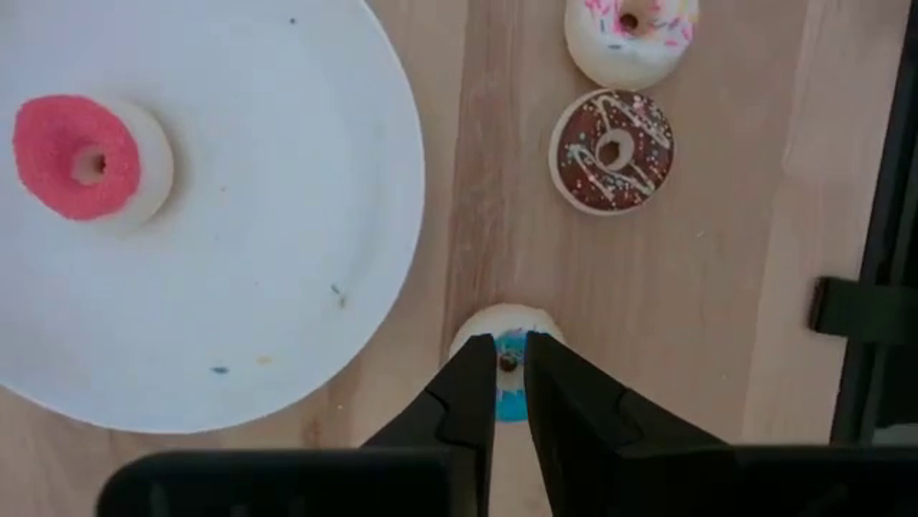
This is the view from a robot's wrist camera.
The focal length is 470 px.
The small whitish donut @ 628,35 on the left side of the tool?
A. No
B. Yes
A
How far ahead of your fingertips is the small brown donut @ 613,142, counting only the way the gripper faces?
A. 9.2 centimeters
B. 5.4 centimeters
A
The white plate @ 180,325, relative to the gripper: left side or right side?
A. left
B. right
A
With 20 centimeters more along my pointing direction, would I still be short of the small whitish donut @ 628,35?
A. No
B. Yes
A
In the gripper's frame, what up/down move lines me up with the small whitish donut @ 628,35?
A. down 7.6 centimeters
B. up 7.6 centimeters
B
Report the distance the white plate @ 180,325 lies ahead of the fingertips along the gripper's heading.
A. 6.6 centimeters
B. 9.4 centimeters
A
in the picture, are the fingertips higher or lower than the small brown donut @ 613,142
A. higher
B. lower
B
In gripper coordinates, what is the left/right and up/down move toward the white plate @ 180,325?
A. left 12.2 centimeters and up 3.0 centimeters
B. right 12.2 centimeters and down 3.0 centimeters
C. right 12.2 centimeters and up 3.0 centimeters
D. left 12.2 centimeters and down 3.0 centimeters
D
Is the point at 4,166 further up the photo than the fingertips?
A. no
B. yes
B
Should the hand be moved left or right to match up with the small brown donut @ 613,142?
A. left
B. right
B
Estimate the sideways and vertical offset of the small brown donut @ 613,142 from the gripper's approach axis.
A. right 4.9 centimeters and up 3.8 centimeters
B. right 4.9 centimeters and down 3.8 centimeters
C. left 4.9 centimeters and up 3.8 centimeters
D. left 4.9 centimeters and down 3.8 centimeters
A
